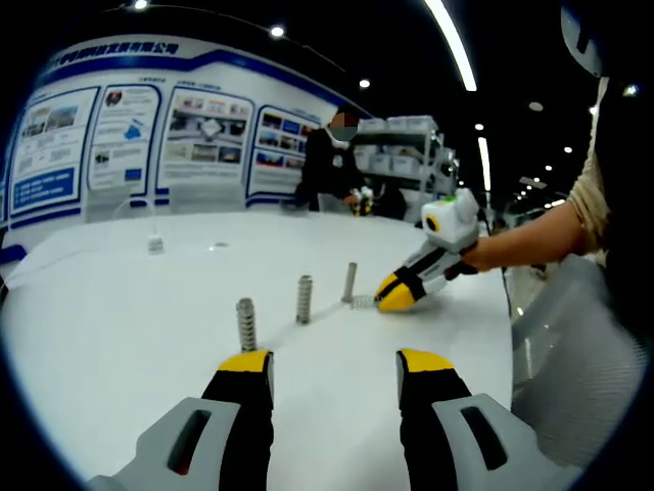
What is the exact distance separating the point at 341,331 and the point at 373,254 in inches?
14.58

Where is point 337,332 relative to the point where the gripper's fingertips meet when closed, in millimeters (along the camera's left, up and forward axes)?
(-5, -35, 117)

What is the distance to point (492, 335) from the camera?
233 mm

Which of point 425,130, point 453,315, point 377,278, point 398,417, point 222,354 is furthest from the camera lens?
point 425,130

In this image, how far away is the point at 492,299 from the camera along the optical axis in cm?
35.8

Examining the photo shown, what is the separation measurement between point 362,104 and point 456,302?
3.726 metres

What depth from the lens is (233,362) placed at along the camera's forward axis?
0.271 feet

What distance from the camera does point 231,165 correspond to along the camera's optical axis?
1939 mm

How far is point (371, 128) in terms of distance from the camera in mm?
2531

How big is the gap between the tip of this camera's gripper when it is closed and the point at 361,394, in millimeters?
73

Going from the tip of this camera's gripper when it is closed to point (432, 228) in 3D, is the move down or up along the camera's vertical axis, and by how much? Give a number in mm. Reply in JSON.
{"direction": "up", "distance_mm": 89}

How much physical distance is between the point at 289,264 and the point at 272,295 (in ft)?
0.438

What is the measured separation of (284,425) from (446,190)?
3.660m

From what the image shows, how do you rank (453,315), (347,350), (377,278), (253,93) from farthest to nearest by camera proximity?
(253,93) > (377,278) > (453,315) > (347,350)

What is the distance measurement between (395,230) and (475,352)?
968 millimetres

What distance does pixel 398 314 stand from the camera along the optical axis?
285mm

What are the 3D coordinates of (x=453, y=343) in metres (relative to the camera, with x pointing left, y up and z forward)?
(-0.153, -0.116, 0.222)

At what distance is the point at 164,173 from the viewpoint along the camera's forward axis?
1.452 metres

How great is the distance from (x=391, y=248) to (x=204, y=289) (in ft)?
1.869

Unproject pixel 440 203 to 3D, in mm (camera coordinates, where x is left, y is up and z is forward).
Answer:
(-155, 67, 273)

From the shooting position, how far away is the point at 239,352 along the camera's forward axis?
0.580 ft

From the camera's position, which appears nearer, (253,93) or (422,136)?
(253,93)

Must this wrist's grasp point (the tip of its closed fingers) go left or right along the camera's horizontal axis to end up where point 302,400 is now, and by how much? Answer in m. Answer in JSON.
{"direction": "left", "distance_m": 0.025}

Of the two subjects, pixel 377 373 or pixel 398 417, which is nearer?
pixel 398 417

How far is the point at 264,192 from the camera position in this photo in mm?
2329

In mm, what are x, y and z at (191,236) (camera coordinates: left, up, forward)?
(388, 38, 515)
